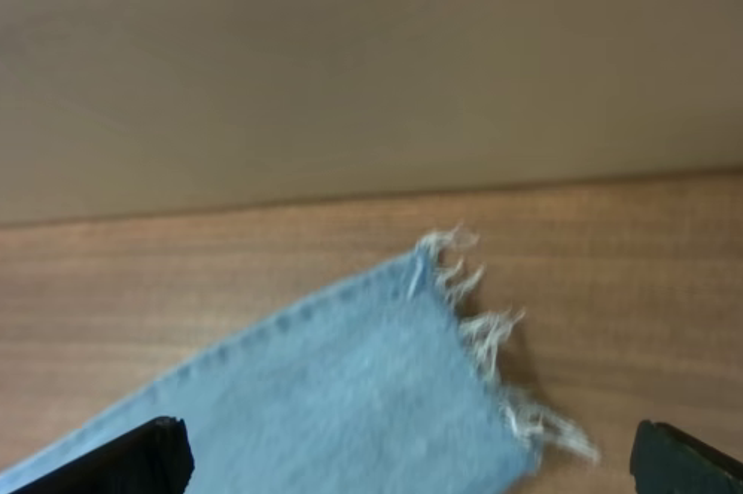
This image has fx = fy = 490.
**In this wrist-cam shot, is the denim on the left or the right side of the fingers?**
left

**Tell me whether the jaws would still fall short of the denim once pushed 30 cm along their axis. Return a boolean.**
false

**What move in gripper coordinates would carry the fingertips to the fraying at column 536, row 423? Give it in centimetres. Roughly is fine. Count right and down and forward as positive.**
[6, 9, 10]

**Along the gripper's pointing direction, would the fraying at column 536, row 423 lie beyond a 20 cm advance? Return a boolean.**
false

